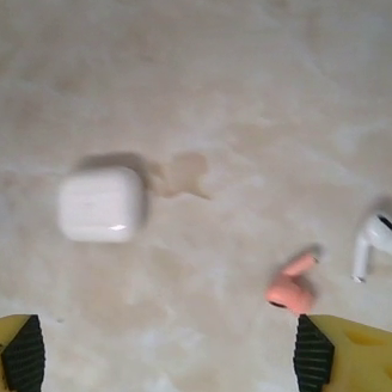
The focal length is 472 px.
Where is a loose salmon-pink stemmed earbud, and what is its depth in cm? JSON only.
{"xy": [293, 287], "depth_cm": 22.1}
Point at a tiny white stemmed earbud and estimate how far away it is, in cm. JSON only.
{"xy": [380, 239], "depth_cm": 20.3}
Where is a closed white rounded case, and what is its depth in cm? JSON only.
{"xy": [102, 204], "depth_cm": 27.4}
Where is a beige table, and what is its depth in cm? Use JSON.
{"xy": [263, 11], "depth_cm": 25.6}
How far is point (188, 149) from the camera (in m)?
0.27
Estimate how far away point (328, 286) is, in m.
0.22
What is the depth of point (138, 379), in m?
0.27
